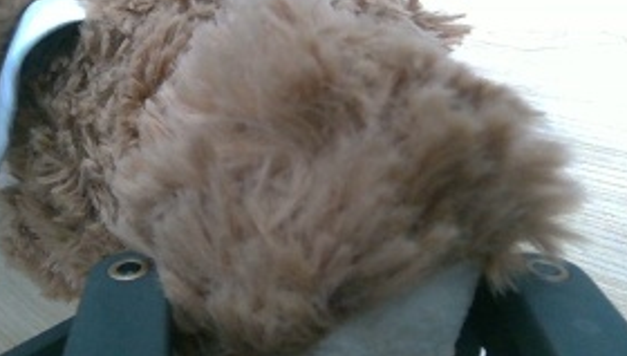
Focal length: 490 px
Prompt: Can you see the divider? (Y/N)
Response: N

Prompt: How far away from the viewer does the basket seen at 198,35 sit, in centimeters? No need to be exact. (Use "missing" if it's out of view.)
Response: missing

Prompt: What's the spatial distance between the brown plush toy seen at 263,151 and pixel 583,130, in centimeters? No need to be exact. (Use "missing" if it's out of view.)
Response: Going straight from the brown plush toy seen at 263,151 to pixel 583,130 covers 17 cm.

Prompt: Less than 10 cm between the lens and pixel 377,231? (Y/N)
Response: Y

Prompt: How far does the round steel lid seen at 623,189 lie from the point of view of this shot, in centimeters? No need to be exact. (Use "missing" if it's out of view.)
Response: missing

